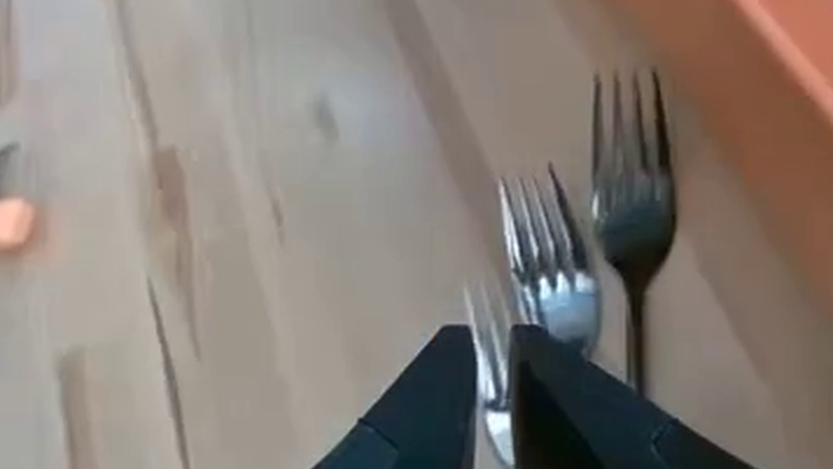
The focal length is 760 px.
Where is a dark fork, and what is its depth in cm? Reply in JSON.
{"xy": [628, 194], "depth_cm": 23.0}
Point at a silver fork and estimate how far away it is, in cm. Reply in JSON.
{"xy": [547, 253], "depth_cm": 23.3}
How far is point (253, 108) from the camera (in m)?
0.290
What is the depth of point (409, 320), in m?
0.240
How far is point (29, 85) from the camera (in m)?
0.336
